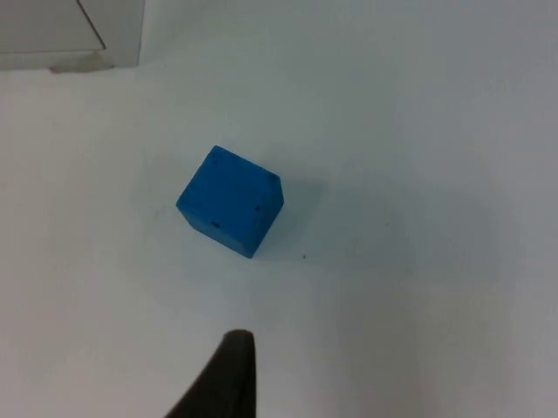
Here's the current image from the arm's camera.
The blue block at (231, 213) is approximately six centimetres in width.
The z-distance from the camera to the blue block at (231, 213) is thirty-three centimetres.
